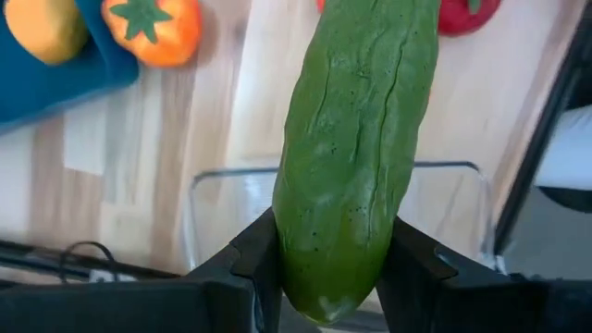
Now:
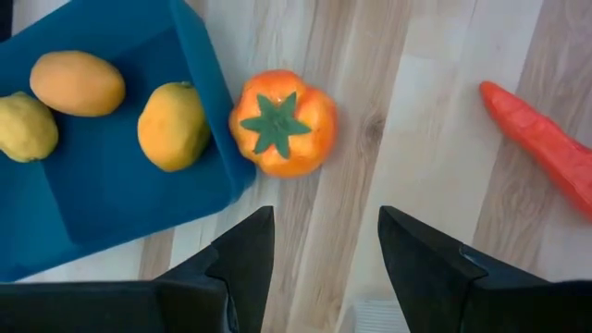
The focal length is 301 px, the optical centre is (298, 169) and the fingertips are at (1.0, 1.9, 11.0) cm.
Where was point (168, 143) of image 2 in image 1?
[42, 32]
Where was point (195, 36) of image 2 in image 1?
out of view
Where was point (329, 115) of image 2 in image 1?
[192, 8]
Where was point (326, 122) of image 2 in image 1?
[188, 13]
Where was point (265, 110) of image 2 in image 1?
out of view
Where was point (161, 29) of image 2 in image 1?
out of view
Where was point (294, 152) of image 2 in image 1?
[161, 37]
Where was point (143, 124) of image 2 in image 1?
[11, 8]
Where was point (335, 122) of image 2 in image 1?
[199, 17]
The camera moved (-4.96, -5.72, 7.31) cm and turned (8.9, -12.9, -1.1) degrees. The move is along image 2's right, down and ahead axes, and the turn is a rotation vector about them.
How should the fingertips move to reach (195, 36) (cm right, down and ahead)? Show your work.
Match in image 1: out of view, so can't triangulate
Depth by eye ≈ 23.3 cm
Right of the camera ≈ -8.1 cm
Down from the camera ≈ -10.4 cm
Offset = (right, down, depth) - fingertips = (-8.1, -10.4, 23.3) - (1.0, 1.9, 11.0) = (-9.1, -12.3, 12.3) cm
Between the fingers? no
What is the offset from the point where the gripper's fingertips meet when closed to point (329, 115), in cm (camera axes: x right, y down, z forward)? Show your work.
Match in image 1: (192, 8)
Lens distortion: small
Corrected for the turn = (192, 8) rotated by (-8.9, 12.9, 1.1) degrees = (270, 69)
Parallax in x = 270 - 329 = -59 px
Pixels from centre = 270 - 298 = -28 px
Depth = (focal length × move right - pixels from centre × move ahead) / parallax = (301 × (-4.96) - (-28) × 7.31) / (-59) = (-1492.96 - (-204.68)) / (-59) = -1288.28 / (-59) = 21.8 cm
Right of the camera = (x - centre x) × depth / focal length = (329 - 298) × 21.8 / 301 = 2.2 cm
Down from the camera = (y - centre y) × depth / focal length = (115 - 169) × 21.8 / 301 = -3.9 cm
Offset = (right, down, depth) - fingertips = (2.2, -3.9, 21.8) - (1.0, 1.9, 11.0) = (1.2, -5.8, 10.8) cm
Between the fingers? no
